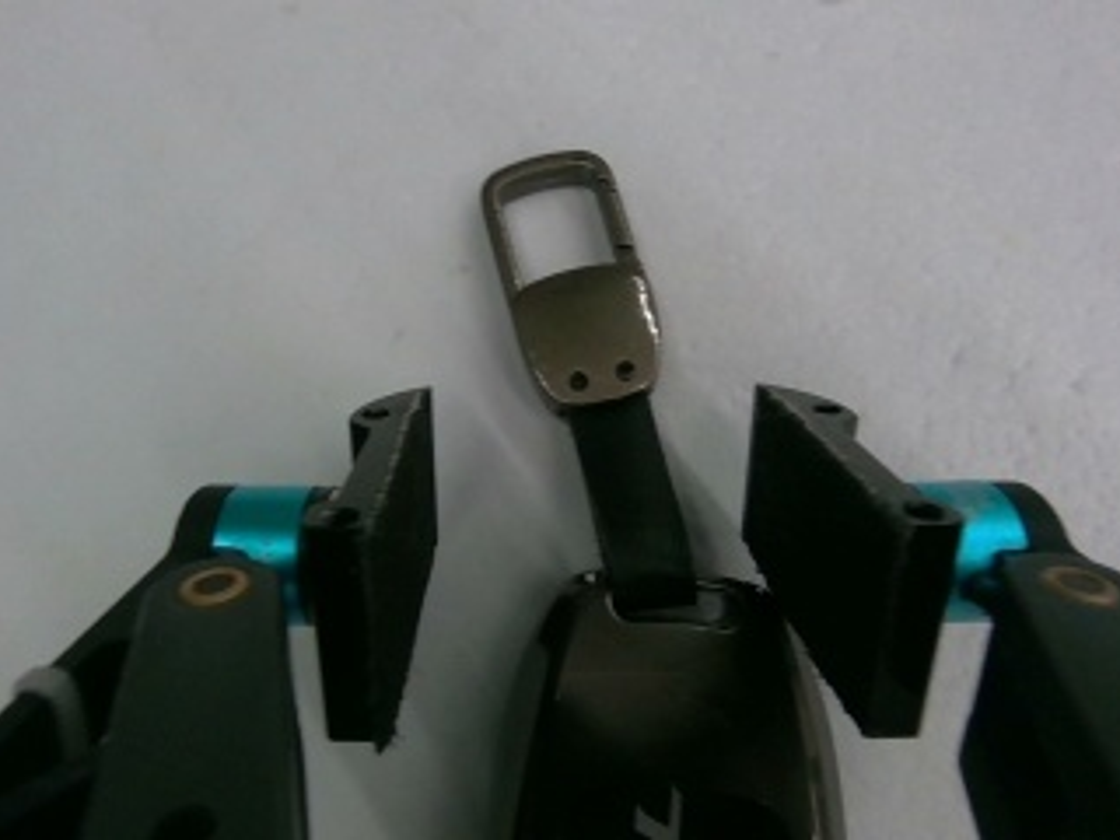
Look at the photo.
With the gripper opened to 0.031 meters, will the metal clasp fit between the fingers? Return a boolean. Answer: true
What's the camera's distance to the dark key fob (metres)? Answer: 0.088
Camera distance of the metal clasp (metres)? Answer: 0.119
